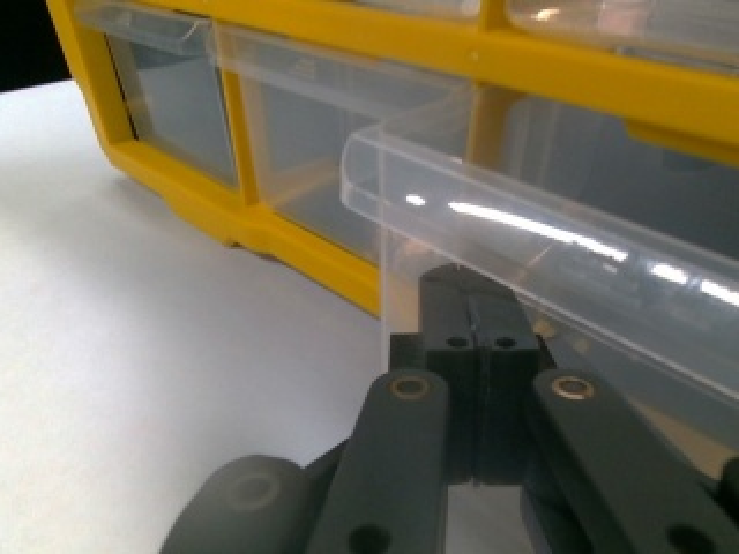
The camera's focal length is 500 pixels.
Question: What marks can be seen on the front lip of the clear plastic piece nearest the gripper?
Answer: Bright white streaks of reflected light

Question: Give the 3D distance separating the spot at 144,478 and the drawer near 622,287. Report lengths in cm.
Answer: 15.1 centimetres

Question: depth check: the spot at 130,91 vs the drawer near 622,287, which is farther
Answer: The spot at 130,91

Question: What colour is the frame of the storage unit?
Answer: The frame is yellow.

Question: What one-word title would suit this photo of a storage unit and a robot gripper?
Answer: Drawers

